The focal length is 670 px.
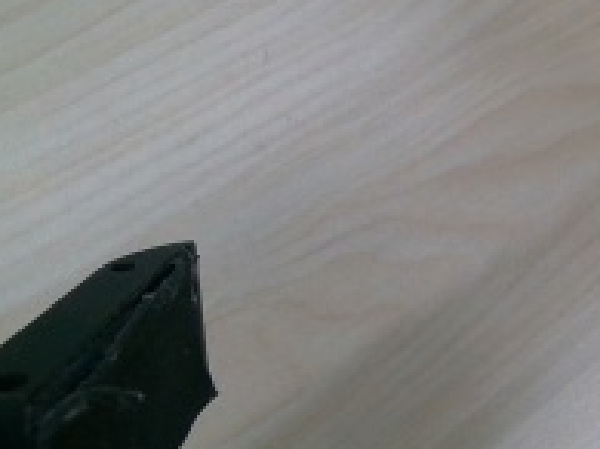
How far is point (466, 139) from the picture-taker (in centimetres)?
19.1

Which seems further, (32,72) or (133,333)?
(32,72)

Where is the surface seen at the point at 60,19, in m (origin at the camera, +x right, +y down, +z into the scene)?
(-0.068, -0.059, 0.212)

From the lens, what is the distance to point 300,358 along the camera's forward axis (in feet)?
0.60

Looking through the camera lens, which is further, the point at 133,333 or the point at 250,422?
the point at 250,422

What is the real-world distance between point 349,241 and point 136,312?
10.9 centimetres

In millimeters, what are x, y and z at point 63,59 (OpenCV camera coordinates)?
(-66, -47, 209)

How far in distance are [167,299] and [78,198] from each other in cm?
11.8

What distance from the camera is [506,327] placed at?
17.8cm

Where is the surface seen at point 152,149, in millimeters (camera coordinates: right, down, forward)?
(-40, -21, 200)

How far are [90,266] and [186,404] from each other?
0.353 feet

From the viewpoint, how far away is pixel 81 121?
0.670 feet

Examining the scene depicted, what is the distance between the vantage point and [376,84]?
198 millimetres

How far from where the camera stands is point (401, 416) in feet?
0.57

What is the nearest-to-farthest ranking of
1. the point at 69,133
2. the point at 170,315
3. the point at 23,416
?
the point at 23,416, the point at 170,315, the point at 69,133

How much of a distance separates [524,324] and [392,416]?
44mm

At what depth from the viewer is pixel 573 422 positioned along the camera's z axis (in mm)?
170

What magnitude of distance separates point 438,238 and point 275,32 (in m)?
0.08

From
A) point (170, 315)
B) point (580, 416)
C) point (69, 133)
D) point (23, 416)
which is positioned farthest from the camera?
point (69, 133)

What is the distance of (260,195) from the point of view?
0.19 metres

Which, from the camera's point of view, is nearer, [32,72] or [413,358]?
[413,358]

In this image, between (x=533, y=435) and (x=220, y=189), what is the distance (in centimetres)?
11.0

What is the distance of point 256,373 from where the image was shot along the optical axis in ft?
0.60
